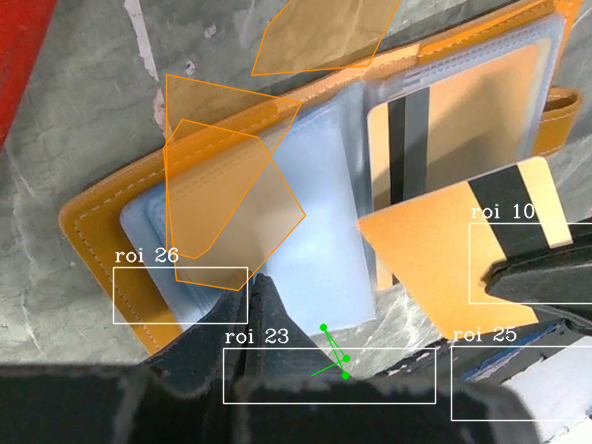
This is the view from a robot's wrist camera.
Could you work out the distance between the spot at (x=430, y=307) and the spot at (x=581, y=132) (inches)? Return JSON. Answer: {"value_in": 4.3}
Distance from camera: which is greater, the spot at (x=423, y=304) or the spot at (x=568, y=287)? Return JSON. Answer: {"value": "spot at (x=423, y=304)"}
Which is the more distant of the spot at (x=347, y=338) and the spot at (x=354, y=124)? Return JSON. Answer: {"value": "spot at (x=347, y=338)"}
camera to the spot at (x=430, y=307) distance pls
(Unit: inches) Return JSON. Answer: {"value_in": 7.0}
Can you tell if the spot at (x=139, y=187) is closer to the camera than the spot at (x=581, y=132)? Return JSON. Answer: {"value": true}
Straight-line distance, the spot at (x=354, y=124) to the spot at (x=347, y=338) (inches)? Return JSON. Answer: {"value_in": 4.7}
